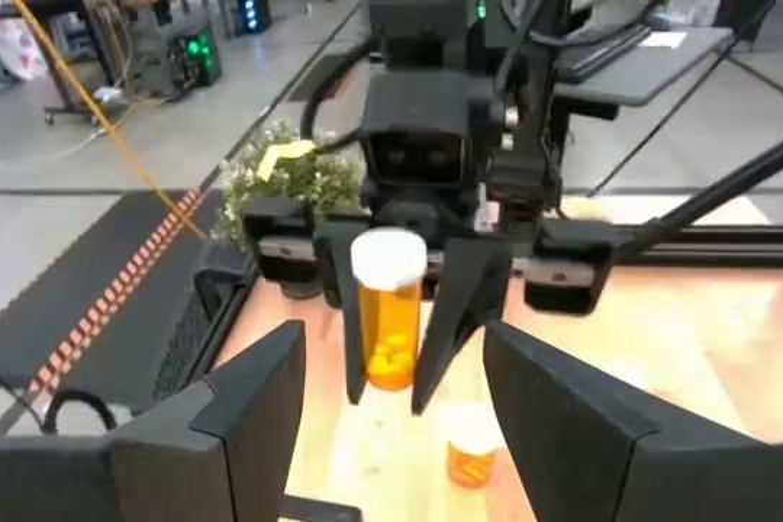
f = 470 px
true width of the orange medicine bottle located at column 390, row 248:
2cm
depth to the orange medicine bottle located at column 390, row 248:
16cm
